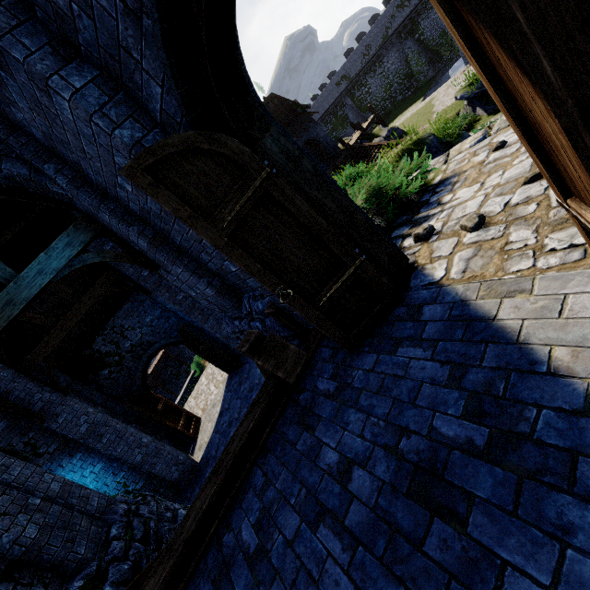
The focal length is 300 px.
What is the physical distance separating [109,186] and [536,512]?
5847 millimetres

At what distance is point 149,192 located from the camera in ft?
7.74

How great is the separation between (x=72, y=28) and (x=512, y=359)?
3982 mm

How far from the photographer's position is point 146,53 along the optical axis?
2113 millimetres

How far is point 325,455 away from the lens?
8.32 ft

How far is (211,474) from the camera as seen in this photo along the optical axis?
132 inches

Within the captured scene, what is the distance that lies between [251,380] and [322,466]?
34.7 feet

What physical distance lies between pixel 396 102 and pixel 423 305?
5634cm

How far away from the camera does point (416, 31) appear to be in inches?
1529

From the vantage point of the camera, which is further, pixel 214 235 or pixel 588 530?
pixel 214 235

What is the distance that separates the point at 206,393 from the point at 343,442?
15337 millimetres

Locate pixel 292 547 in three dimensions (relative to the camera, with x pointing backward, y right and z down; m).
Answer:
(-2.22, -0.02, 1.90)

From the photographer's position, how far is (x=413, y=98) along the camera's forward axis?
1601 inches

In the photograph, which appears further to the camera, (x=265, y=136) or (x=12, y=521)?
(x=12, y=521)

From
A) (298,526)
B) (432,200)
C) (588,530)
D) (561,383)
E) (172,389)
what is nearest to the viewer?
(588,530)

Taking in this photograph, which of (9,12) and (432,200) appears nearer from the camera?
(9,12)

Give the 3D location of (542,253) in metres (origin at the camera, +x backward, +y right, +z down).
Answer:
(-2.17, 1.82, -0.30)

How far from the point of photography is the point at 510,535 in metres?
1.36

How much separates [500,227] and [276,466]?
3.11 meters

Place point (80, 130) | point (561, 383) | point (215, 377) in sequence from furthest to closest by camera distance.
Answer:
point (215, 377)
point (80, 130)
point (561, 383)

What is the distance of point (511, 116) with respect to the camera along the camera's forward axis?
3.95ft

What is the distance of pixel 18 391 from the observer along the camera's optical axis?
9055 mm

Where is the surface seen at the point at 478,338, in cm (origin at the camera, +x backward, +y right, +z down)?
(-211, 132, 31)
